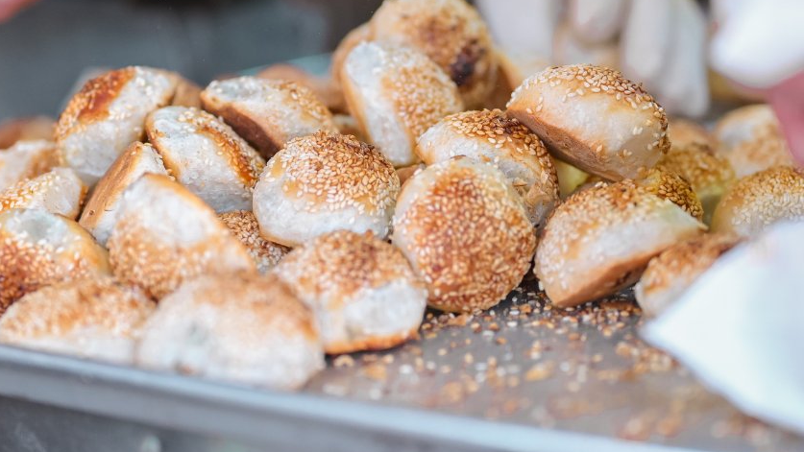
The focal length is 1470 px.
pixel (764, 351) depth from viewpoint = 18.3 inches.
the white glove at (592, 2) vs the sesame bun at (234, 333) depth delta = 10.0 inches.
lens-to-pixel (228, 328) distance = 19.0 inches.
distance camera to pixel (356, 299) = 19.9 inches.
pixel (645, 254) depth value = 20.4 inches.
